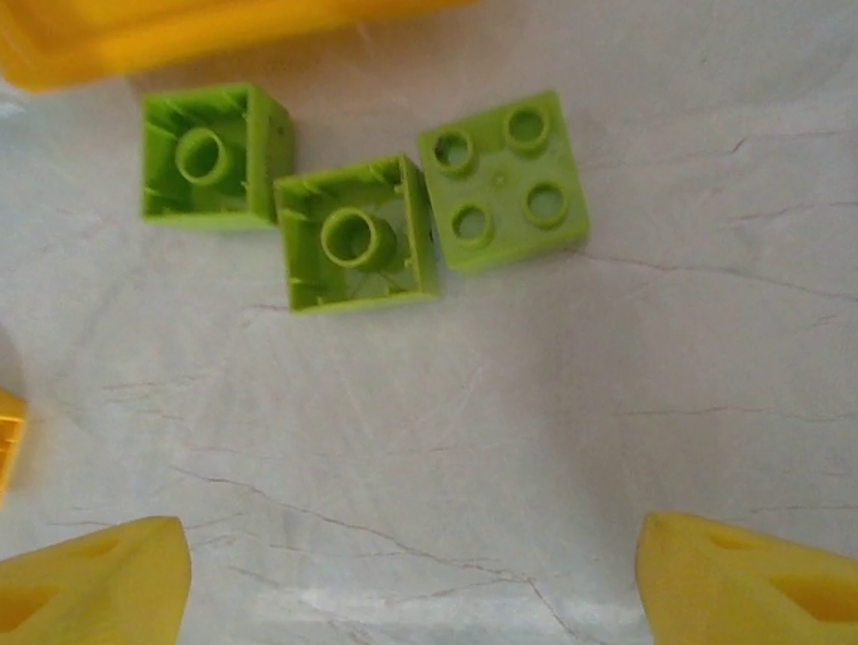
| end-effector offset to the studs-up green lego at pixel <500, 168> | 1.9 cm to the right, 4.7 cm up and 6.0 cm forward. |
| the orange-yellow container at pixel <57, 23> left/right of gripper | Left. |
| hand-cam up/down offset from the tool axis to the orange-yellow container at pixel <57, 23> | 7.5 cm up. |
